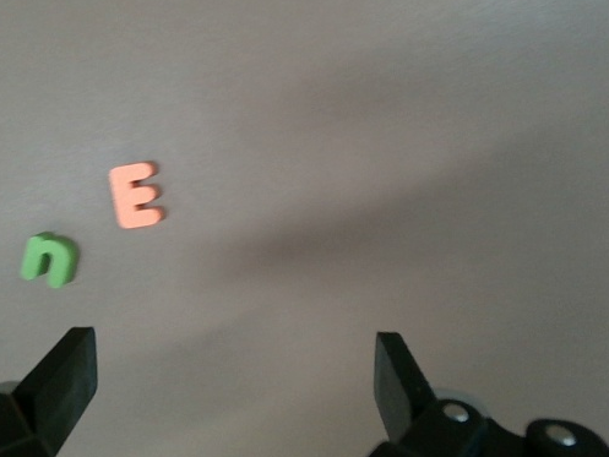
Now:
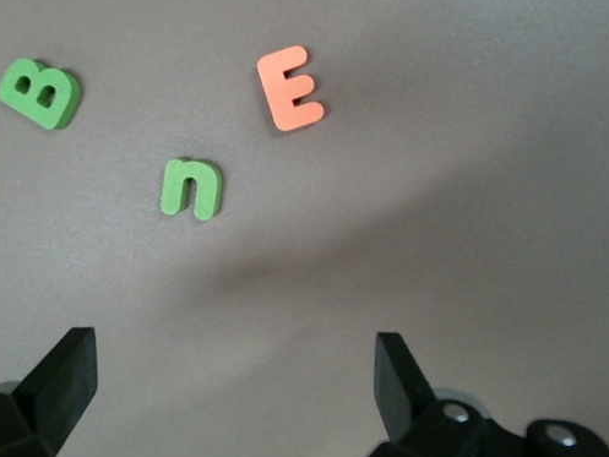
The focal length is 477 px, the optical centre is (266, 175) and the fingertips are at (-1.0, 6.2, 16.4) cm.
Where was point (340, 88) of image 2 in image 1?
[179, 197]
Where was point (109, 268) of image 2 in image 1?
out of view
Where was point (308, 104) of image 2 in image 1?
[148, 210]
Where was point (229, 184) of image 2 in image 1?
[81, 260]
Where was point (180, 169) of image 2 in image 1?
[39, 245]
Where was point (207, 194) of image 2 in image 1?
[58, 269]
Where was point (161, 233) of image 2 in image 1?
[19, 292]
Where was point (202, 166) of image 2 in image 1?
[57, 245]
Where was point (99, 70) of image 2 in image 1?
out of view
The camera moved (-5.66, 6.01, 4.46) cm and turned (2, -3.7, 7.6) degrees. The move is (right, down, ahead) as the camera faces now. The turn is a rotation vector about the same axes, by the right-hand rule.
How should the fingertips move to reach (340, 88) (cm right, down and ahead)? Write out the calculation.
Same point in image 1: (179, 197)
Lens distortion: small
With the camera's turn undone = (179, 197) rotated by (-2, 3.7, -7.6) degrees = (215, 223)
Shift in y = 223 - 88 = 135 px
Pixels from centre = 223 - 175 = 48 px
Depth = (focal length × move down - pixels from centre × move ahead) / shift = (477 × 6.01 - 48 × 4.46) / 135 = (2866.77 - 214.08) / 135 = 2652.69 / 135 = 19.6 cm
Right of the camera = (x - centre x) × depth / focal length = (340 - 266) × 19.6 / 477 = 3.0 cm
Down from the camera = (y - centre y) × depth / focal length = (88 - 175) × 19.6 / 477 = -3.6 cm
From the fingertips = (right, down, depth) - fingertips = (3.0, -3.6, 19.6) - (-1.0, 6.2, 16.4) = (4.0, -9.8, 3.2) cm
Would closing now pinch that exact spot? no
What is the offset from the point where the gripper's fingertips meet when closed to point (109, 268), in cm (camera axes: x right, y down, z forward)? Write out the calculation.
Same point in image 1: out of view, so can't triangulate
Depth by eye ≈ 21.3 cm
Right of the camera = (x - centre x) × depth / focal length = (109 - 266) × 21.3 / 477 = -7.0 cm
Down from the camera = (y - centre y) × depth / focal length = (268 - 175) × 21.3 / 477 = 4.2 cm
From the fingertips = (right, down, depth) - fingertips = (-7.0, 4.2, 21.3) - (-1.0, 6.2, 16.4) = (-6.0, -2.0, 4.9) cm
Would closing now pinch that exact spot? no
